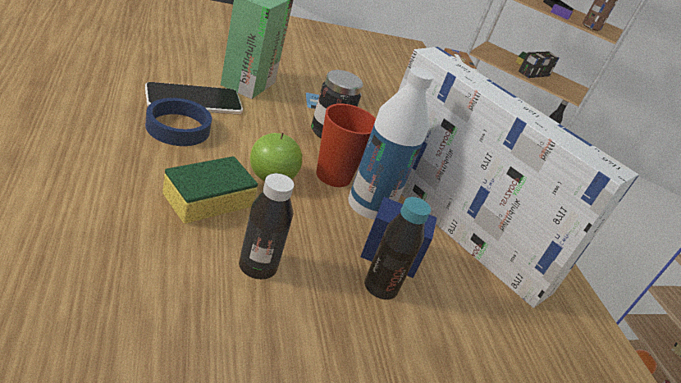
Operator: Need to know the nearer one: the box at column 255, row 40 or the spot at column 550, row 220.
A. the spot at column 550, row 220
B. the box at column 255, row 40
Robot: A
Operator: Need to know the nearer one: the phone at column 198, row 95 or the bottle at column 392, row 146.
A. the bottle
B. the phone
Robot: A
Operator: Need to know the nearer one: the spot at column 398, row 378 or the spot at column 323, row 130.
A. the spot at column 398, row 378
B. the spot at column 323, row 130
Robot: A
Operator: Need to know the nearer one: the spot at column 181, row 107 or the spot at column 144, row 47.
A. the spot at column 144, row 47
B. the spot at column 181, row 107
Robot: B
